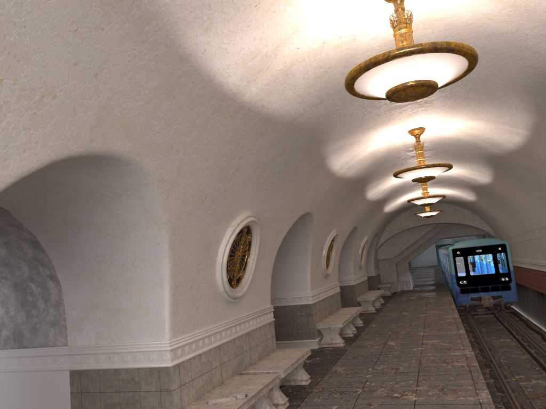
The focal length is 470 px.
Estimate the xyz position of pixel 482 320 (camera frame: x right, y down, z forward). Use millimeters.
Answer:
(8458, 4696, 19061)

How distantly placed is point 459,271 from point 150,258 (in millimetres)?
15766

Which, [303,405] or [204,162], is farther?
[303,405]

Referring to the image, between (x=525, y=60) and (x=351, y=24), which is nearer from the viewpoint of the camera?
(x=351, y=24)

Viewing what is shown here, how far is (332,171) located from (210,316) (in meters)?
3.94

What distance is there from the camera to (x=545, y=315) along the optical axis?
14.6 metres

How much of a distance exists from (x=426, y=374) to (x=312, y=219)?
148 inches

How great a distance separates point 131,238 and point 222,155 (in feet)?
4.15

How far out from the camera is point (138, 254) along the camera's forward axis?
492 centimetres

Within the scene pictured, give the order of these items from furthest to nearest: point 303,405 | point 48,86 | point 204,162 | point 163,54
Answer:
1. point 303,405
2. point 204,162
3. point 163,54
4. point 48,86

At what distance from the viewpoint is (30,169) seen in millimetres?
2966

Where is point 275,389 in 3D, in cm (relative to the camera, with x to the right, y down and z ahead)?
(4, 248, 635)

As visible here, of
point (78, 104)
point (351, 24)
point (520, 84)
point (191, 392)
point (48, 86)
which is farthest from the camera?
point (520, 84)

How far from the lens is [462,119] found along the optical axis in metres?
7.68

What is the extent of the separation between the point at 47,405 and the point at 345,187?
7.03 m

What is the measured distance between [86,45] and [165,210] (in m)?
2.01

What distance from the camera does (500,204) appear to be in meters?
14.6

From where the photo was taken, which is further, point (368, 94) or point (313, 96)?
point (313, 96)

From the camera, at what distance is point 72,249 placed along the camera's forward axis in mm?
5079

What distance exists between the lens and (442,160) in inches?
444

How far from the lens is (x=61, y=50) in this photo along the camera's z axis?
2.71 metres

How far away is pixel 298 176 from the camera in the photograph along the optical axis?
24.4 ft

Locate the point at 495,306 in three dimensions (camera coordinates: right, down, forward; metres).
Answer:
(9.86, 4.52, 20.94)
